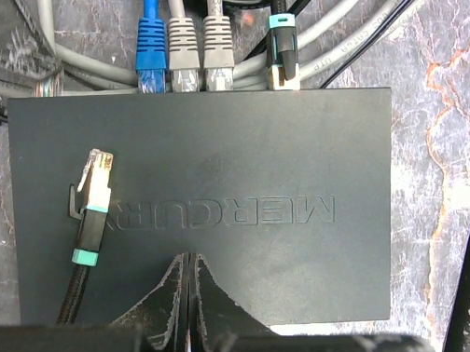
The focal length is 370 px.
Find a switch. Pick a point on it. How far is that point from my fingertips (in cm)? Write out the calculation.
Where the fingertips would meet: pixel (189, 263), depth ≈ 14.9 cm
Switch: pixel (263, 151), depth ≈ 15.2 cm
Ahead = object depth - fingertip depth = 15.2 - 14.9 = 0.3 cm
Right of the fingertips ≈ 3.1 cm
Down from the fingertips ≈ -4.6 cm
Straight-line distance = sqrt(ahead^2 + right^2 + down^2) = sqrt(0.3^2 + 3.1^2 + (-4.6)^2) = 5.6 cm
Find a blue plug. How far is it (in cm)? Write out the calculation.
Pixel: (150, 48)
Edges: (151, 18), (151, 92)
Size in pixels = 92 - 18 = 74 px
True size ≈ 3.1 cm
Distance from the camera = focal length * true size / size in pixels = 370 * 3.1 / 74 = 15.5 cm
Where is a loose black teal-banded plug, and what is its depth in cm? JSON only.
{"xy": [95, 182], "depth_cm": 13.9}
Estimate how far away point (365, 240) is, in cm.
15.7
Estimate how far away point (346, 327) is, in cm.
18.6
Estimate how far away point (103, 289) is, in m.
0.152
